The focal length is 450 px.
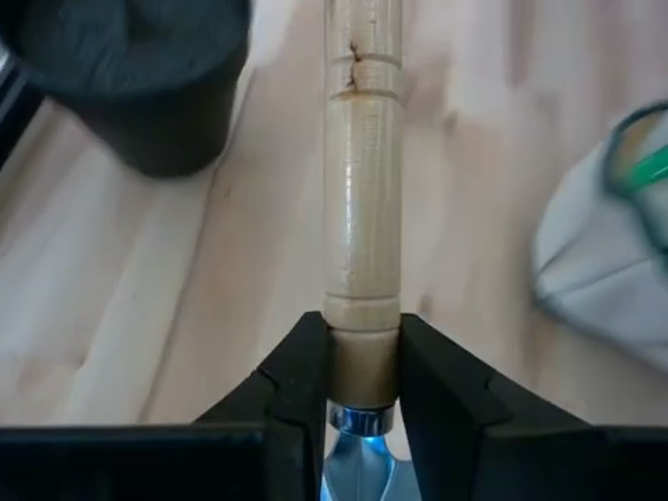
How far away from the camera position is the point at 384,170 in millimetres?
94

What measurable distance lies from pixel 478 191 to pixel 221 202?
6.82 inches

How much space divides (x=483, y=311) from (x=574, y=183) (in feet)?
0.297

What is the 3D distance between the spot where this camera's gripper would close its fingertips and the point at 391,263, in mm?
23

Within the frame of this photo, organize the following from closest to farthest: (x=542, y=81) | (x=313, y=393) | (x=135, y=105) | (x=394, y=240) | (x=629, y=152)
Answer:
(x=313, y=393) < (x=394, y=240) < (x=135, y=105) < (x=629, y=152) < (x=542, y=81)

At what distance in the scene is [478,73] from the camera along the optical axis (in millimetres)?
358

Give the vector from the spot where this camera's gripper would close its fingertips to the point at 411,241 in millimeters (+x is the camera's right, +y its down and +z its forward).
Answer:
(42, -26, 182)

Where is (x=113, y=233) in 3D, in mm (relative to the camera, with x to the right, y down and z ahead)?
(-133, -10, 267)

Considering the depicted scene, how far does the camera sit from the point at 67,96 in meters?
0.192

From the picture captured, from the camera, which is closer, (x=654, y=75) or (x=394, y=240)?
(x=394, y=240)

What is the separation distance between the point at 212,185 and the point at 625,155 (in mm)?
234

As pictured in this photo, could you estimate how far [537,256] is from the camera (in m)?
0.285

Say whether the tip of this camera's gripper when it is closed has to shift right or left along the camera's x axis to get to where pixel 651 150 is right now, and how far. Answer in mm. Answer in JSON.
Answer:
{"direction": "right", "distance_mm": 145}

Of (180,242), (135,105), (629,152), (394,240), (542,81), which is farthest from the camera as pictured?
(542,81)

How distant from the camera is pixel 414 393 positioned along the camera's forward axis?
85 millimetres

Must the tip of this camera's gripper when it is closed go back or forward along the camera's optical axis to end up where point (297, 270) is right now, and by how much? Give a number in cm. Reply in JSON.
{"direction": "forward", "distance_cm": 16.4}

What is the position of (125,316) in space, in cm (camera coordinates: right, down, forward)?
(-11.7, 3.7, 24.9)

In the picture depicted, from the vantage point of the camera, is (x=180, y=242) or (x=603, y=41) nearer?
(x=180, y=242)

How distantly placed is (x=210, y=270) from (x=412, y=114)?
0.604 ft

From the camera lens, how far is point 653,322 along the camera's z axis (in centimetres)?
22.6

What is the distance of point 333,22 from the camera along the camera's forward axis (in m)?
0.095

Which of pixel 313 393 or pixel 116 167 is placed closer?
pixel 313 393

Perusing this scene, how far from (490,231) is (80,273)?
25.7 centimetres

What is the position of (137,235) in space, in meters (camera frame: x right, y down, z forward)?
(-0.119, -0.009, 0.268)

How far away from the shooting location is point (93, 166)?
0.282m

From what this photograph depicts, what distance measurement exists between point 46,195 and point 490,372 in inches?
11.29

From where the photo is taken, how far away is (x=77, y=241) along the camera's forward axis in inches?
10.32
